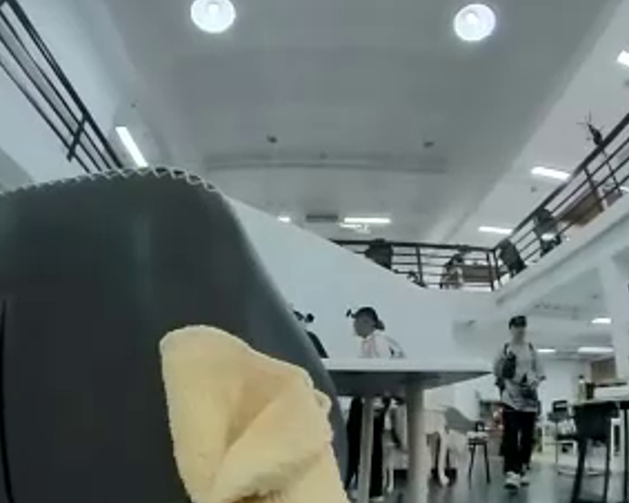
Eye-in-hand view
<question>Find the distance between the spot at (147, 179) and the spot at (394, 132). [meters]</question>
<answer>Approximately 7.272 m.</answer>
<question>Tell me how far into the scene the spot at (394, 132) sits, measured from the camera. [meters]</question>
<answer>Approximately 6.866 m.</answer>
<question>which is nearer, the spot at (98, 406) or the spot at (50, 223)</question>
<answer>The spot at (98, 406).</answer>
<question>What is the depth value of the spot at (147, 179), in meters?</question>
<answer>Approximately 0.186 m.</answer>
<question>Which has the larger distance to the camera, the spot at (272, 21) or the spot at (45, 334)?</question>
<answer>The spot at (272, 21).</answer>
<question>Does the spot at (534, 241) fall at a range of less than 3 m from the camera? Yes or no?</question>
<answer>No.</answer>
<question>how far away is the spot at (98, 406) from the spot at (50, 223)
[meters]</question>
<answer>Approximately 0.120 m.</answer>
